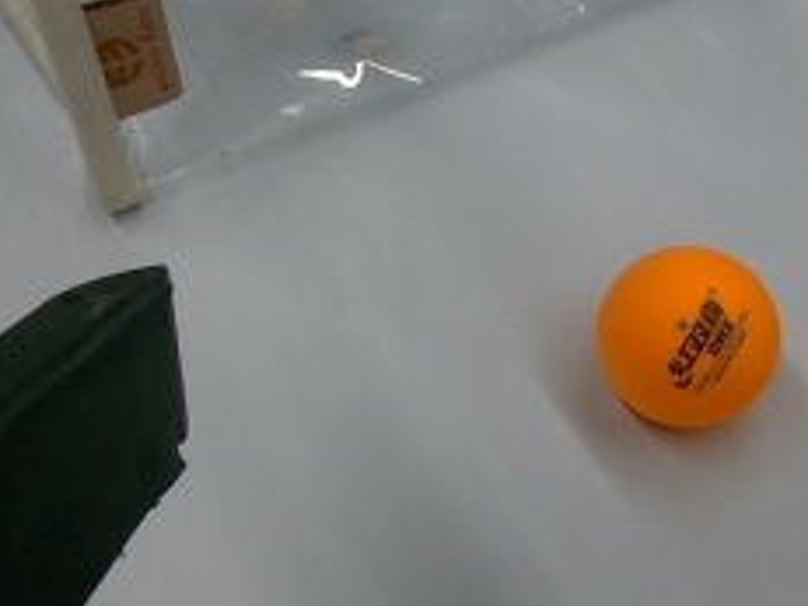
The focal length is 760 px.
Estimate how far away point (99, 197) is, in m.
0.209
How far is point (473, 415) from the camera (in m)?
0.177
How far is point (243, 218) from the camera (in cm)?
20.7
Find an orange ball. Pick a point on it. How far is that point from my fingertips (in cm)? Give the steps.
Where the fingertips would meet: pixel (544, 305), depth ≈ 11.2 cm
Orange ball: pixel (690, 317), depth ≈ 15.2 cm
Ahead = object depth − fingertip depth = 15.2 − 11.2 = 4.0 cm
Right of the fingertips ≈ 3.3 cm
Down from the fingertips ≈ 0.5 cm
Straight-line distance = √(ahead² + right² + down²) = √(4.0² + 3.3² + 0.5²) = 5.2 cm
